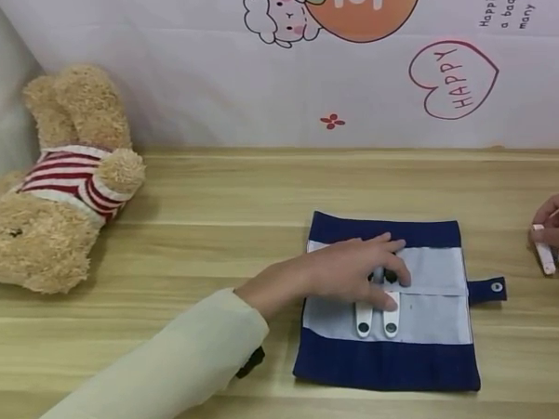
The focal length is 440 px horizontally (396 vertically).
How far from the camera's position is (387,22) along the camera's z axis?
18.49 inches

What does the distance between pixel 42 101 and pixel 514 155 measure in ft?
2.154

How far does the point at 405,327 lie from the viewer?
1.518ft

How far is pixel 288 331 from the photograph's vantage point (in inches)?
18.96

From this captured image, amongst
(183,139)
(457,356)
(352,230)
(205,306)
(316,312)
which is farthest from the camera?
(183,139)

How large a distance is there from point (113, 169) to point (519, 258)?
0.481m

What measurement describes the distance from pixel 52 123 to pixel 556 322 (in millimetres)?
658

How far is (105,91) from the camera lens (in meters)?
0.566

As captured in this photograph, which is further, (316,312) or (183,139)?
(183,139)

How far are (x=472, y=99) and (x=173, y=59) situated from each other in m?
0.390

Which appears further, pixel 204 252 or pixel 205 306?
pixel 204 252

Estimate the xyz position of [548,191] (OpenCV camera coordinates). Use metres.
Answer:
(0.369, -0.026, 0.564)

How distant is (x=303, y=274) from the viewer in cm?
40.6

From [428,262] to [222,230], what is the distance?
0.869ft

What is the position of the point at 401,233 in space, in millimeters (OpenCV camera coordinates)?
(152, 34, 540)

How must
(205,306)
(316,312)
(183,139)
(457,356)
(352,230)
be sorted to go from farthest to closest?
1. (183,139)
2. (352,230)
3. (316,312)
4. (457,356)
5. (205,306)

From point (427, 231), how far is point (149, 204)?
0.373 m

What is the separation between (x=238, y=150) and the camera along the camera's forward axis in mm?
681

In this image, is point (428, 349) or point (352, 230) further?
point (352, 230)

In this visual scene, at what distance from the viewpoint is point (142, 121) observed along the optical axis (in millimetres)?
667

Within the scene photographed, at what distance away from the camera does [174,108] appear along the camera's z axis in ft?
2.090

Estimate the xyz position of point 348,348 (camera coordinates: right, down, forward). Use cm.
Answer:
(7.1, 15.7, 45.6)

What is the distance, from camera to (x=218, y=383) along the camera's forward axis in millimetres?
370
